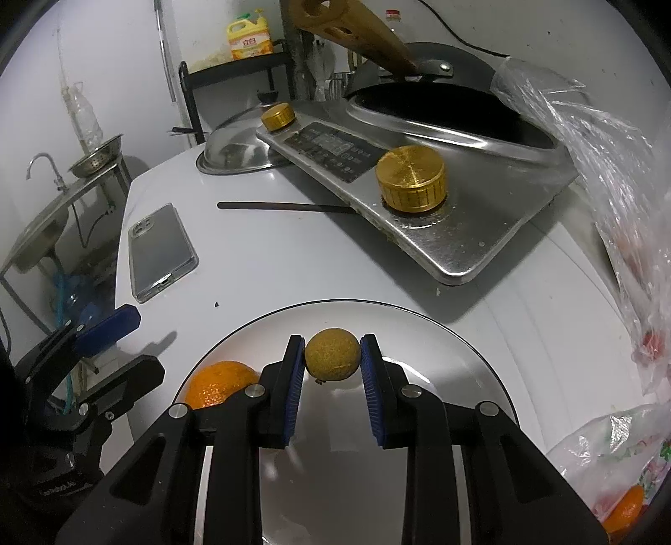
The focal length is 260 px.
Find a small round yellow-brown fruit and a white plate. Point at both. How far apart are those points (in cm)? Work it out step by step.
Small round yellow-brown fruit: at (332, 354), depth ~ 10.7 cm
White plate: at (420, 327), depth ~ 13.1 cm
Difference in the image plane ~ 4.7 cm
Depth difference = 13.1 - 10.7 = 2.4 cm
Total distance = sqrt(difference in the image plane**2 + depth difference**2) = sqrt(4.7**2 + 2.4**2) = 5.3 cm
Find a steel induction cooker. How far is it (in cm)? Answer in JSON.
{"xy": [461, 235], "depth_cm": 11.8}
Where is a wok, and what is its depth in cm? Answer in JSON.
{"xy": [440, 97], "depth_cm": 22.8}
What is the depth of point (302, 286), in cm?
19.6
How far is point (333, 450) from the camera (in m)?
0.11
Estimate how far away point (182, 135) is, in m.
0.99
